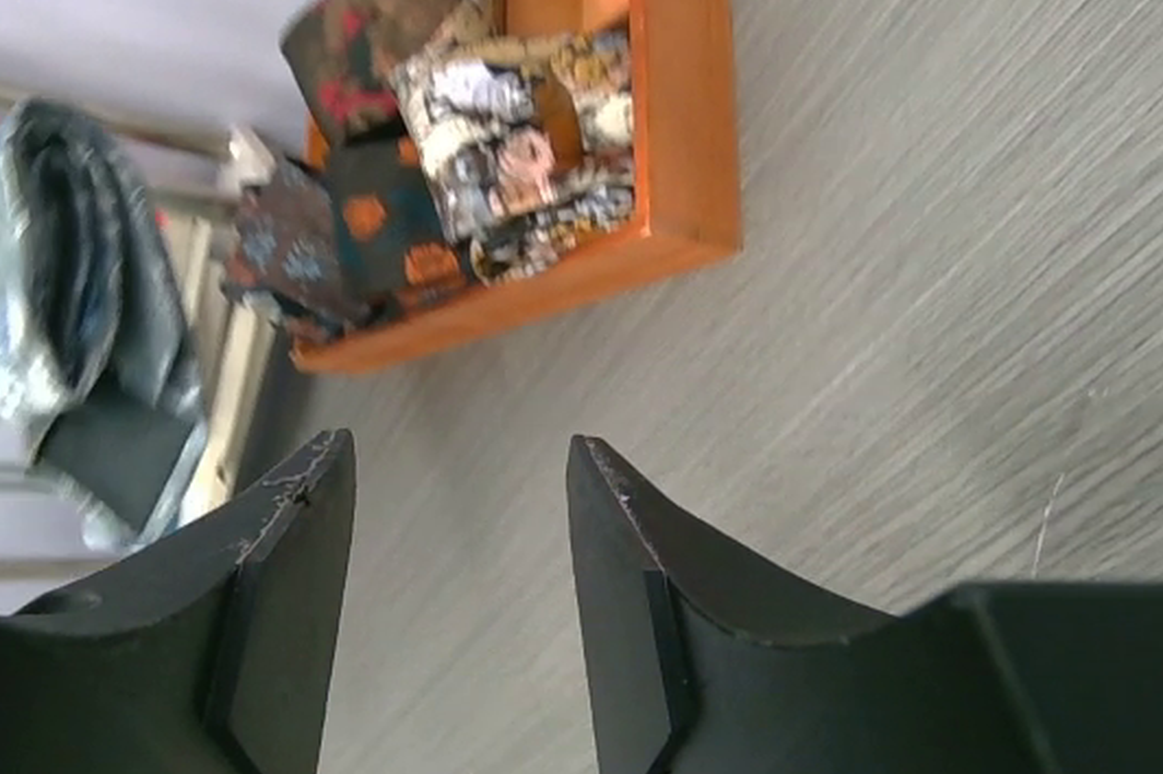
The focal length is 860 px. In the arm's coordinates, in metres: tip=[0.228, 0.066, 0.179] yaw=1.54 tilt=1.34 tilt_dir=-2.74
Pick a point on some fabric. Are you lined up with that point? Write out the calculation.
Fabric: pixel (506, 114)
Where the gripper would land if it went straight down: (996, 493)
Error right in the image ≈ -0.113 m
Error up in the image ≈ 0.142 m
Image right, in the arm's axes = (cos(yaw), sin(yaw)) = (cos(1.54), sin(1.54)) = (0.031, 1.000)
Image up, in the arm's axes = (-sin(yaw), cos(yaw)) = (-1.000, 0.031)
Move = error right · image right + error up · image up = -0.113 · (0.031, 1.000) + 0.142 · (-1.000, 0.031) = (-0.146, -0.109) m
Goal = tip + move = (0.228, 0.066) + (-0.146, -0.109) = (0.082, -0.043) m
Length of the move = √((-0.146)² + (-0.109)²) = 0.182 m
Lined up (within 0.02 m)? 0.182 ≥ 0.02, so no
